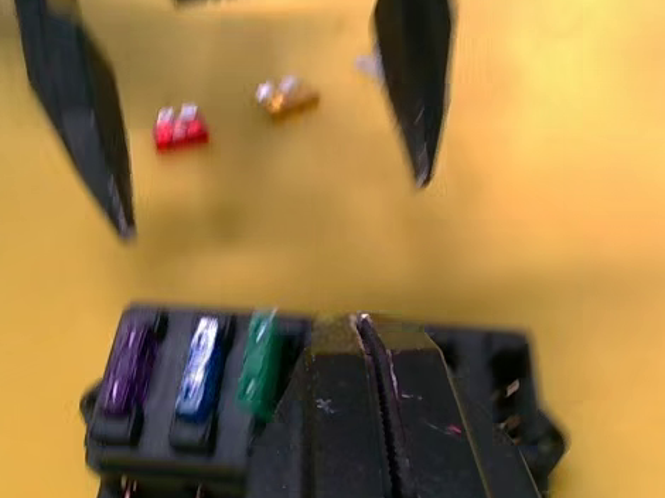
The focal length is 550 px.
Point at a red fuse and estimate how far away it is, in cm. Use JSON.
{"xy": [180, 125], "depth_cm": 19.4}
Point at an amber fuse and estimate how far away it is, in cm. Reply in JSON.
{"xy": [285, 94], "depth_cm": 20.4}
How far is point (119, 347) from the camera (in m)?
0.127
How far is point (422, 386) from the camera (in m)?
0.068
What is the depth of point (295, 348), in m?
0.125
